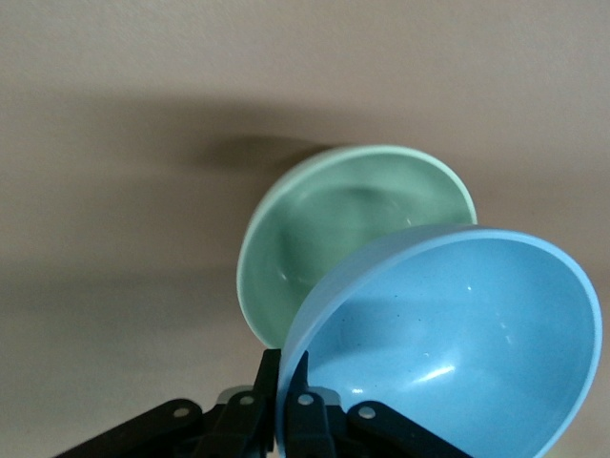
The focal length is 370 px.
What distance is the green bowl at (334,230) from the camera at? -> Its depth is about 23.2 centimetres.
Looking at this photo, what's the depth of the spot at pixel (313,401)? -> Somewhere near 11.7 centimetres.
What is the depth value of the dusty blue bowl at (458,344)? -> Approximately 18.4 centimetres.
